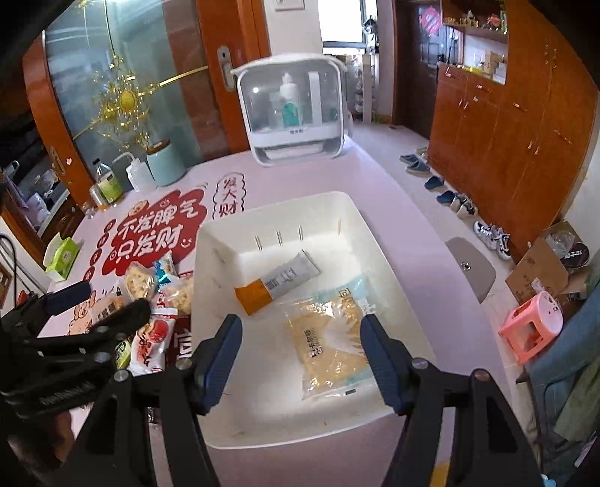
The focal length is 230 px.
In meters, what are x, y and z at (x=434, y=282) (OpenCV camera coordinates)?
(0.220, 0.041, 0.328)

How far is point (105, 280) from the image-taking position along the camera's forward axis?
407mm

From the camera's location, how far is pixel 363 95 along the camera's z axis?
2408 millimetres

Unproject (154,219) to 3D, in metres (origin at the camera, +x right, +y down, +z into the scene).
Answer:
(-0.393, -0.103, 0.522)

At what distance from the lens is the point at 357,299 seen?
301 millimetres

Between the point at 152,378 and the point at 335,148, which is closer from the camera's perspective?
the point at 152,378

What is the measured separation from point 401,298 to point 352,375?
0.343 ft

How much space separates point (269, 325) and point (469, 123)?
1932mm

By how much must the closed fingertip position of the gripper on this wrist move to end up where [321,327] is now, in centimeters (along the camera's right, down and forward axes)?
(2.5, 5.1, 14.6)

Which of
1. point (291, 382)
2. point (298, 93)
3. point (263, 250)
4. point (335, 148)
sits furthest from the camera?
point (335, 148)

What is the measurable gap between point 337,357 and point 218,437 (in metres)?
0.166

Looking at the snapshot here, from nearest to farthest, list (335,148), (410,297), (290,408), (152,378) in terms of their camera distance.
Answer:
1. (152,378)
2. (290,408)
3. (410,297)
4. (335,148)

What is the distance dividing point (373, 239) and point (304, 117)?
406mm

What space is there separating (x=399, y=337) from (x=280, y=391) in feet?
0.532

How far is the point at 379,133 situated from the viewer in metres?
2.410

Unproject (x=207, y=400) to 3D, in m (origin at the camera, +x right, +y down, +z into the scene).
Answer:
(-0.035, 0.054, 0.069)

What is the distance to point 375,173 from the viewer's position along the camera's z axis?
0.532 m

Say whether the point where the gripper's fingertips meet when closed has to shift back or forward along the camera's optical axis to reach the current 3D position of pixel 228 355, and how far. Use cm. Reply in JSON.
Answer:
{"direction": "back", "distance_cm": 3.0}

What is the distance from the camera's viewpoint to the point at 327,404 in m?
0.236

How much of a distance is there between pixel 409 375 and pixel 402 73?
3367 mm

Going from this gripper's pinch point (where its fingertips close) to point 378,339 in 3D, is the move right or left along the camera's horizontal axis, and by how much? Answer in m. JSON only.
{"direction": "right", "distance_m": 0.035}

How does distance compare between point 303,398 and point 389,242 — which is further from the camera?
point 389,242

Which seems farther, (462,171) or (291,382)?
(462,171)

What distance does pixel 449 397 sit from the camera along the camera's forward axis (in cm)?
6.2

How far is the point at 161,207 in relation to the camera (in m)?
0.553

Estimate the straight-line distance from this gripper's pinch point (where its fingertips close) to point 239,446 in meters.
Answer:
0.145

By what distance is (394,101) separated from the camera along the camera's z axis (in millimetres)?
2363
